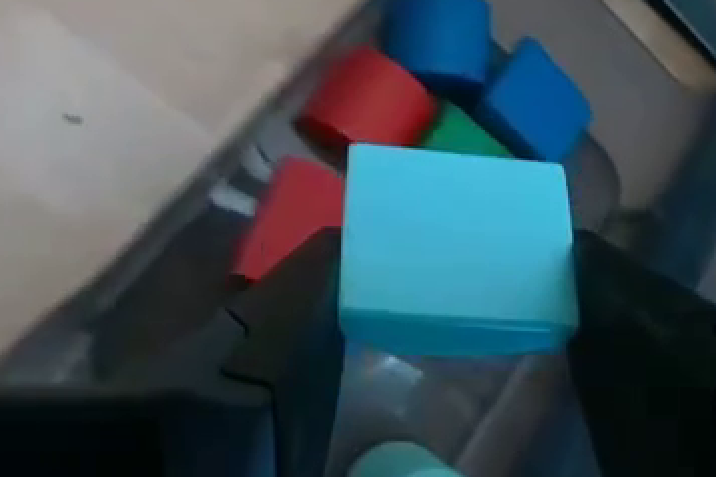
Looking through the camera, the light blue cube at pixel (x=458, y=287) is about 9cm away.
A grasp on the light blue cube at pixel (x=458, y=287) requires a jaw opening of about 3cm.
